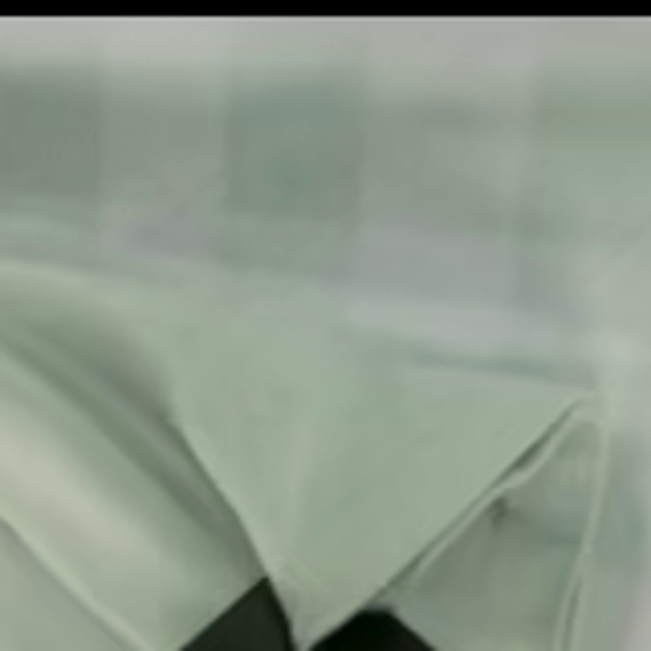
The spot at pixel x=50, y=238 closer than 500 mm to the lens? Yes or no?
Answer:
yes
Where along the depth axis is the spot at pixel x=270, y=278, counting from the camera, in millimetres? No need to be exact.
Answer:
255
For this image, determine the depth of the spot at pixel x=71, y=46. (Unit: millimetres) No need to be exact.
Answer:
267
